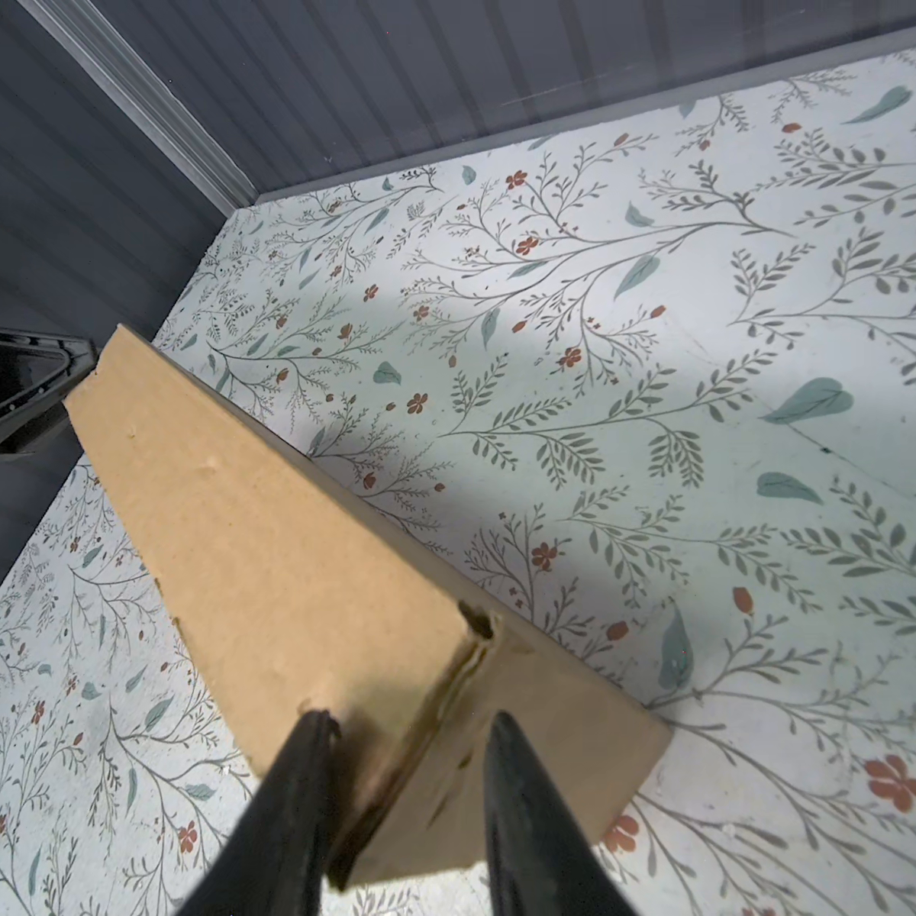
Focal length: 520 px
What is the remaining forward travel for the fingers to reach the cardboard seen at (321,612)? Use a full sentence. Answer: Along the tool axis, the cardboard sits beyond the tool tip by 25 millimetres.
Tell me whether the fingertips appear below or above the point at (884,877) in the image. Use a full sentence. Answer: In the image, the fingertips are above the point at (884,877).
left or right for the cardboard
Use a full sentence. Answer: To reach the cardboard, the hand has to go left.
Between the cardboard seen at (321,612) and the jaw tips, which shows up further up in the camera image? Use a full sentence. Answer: In the camera image, the cardboard seen at (321,612) appears further up.
